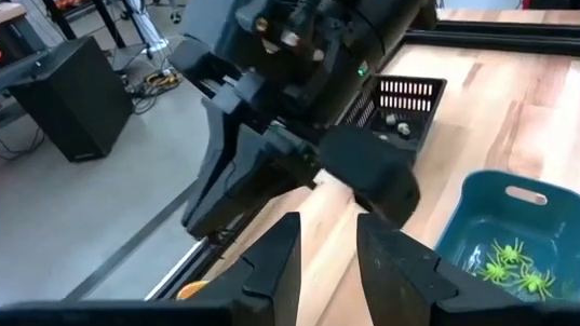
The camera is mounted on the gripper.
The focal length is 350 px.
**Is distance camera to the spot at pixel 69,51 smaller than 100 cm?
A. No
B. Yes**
A

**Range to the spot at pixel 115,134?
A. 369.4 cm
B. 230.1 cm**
B

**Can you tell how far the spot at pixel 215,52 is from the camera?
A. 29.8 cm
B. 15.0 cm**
B

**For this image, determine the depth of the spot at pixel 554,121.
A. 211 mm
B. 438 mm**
B

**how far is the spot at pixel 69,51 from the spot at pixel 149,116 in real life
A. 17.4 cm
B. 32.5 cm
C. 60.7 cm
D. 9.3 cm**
C

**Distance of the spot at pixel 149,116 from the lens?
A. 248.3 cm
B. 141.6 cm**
A

